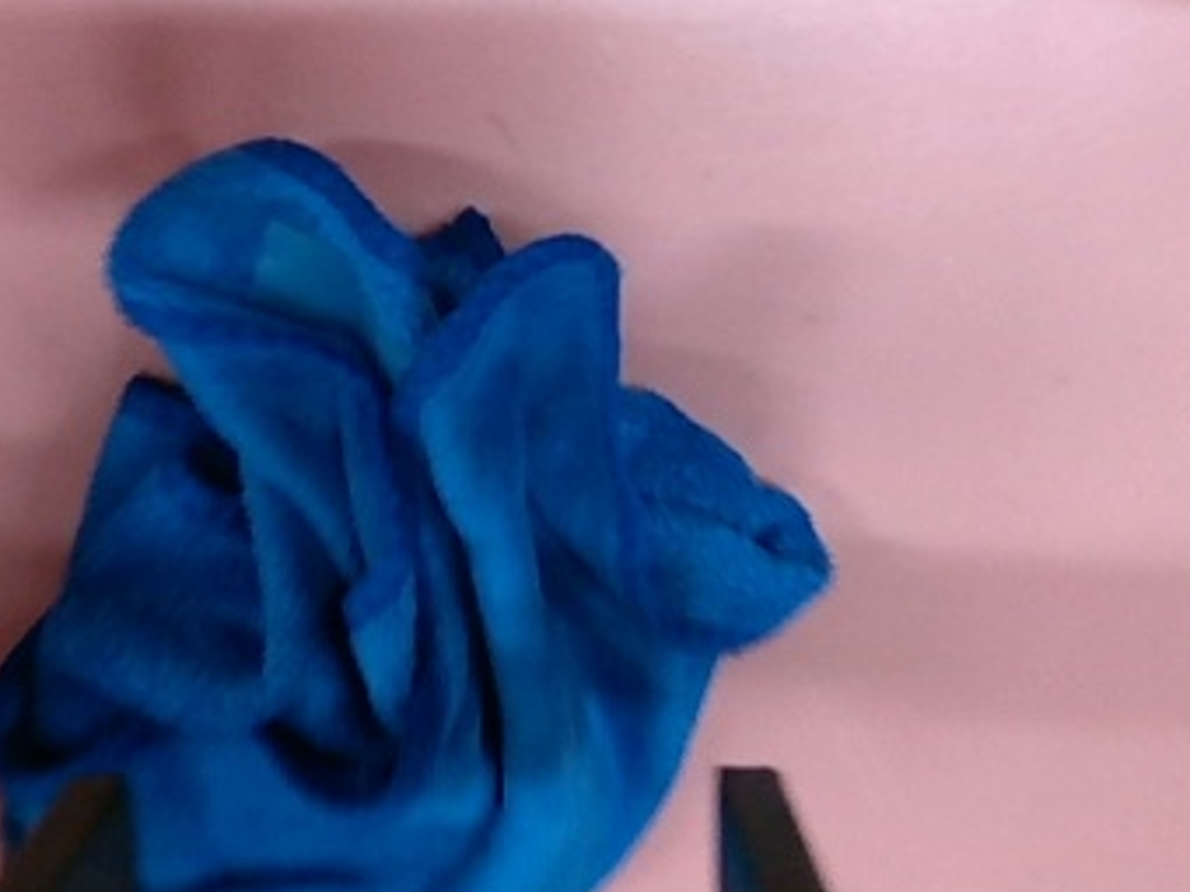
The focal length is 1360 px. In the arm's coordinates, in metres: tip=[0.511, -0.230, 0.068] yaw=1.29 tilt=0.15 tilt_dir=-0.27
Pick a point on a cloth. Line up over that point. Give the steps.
Cloth: pixel (407, 589)
Spot straight below the gripper: (435, 664)
Error right in the image: about -0.004 m
Error up in the image: about 0.012 m
Image right, in the arm's axes = (cos(yaw), sin(yaw)) = (cos(1.29), sin(1.29)) = (0.277, 0.961)
Image up, in the arm's axes = (-sin(yaw), cos(yaw)) = (-0.961, 0.277)
Move = error right * image right + error up * image up = -0.004 * (0.277, 0.961) + 0.012 * (-0.961, 0.277) = (-0.013, -0.001) m
Goal = tip + move = (0.511, -0.230) + (-0.013, -0.001) = (0.498, -0.231) m
Distance to move = sqrt((-0.013)^2 + (-0.001)^2) = 0.013 m
Lined up before the move (within 0.02 m)? 0.013 < 0.02, so yes
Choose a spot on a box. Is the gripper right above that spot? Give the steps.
Box: pixel (1083, 134)
Spot straight below the gripper: (435, 664)
Error right in the image: about 0.101 m
Error up in the image: about 0.074 m
Image right, in the arm's axes = (cos(yaw), sin(yaw)) = (cos(1.29), sin(1.29)) = (0.277, 0.961)
Image up, in the arm's axes = (-sin(yaw), cos(yaw)) = (-0.961, 0.277)
Move = error right * image right + error up * image up = 0.101 * (0.277, 0.961) + 0.074 * (-0.961, 0.277) = (-0.043, 0.118) m
Goal = tip + move = (0.511, -0.230) + (-0.043, 0.118) = (0.468, -0.112) m
Distance to move = sqrt((-0.043)^2 + 0.118^2) = 0.126 m
Lined up (within 0.02 m)? 0.126 >= 0.02, so no
